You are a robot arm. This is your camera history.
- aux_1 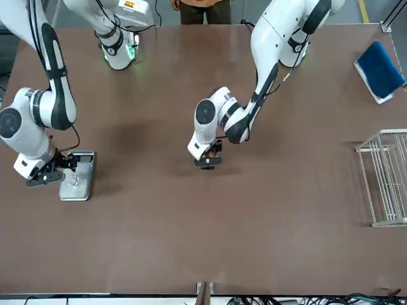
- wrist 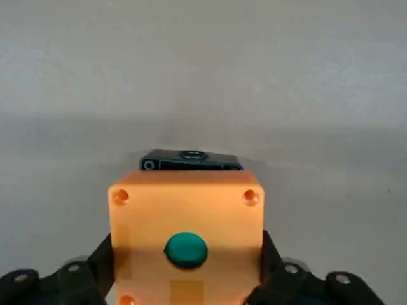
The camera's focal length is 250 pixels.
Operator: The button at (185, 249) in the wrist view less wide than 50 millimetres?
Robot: Yes
